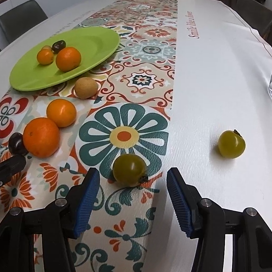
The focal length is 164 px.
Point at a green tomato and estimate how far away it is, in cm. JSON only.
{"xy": [130, 169], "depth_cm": 11.9}
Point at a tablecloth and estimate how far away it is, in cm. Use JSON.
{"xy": [223, 64], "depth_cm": 23.6}
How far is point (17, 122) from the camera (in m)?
0.19
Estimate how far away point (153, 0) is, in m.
0.57
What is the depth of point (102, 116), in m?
0.18
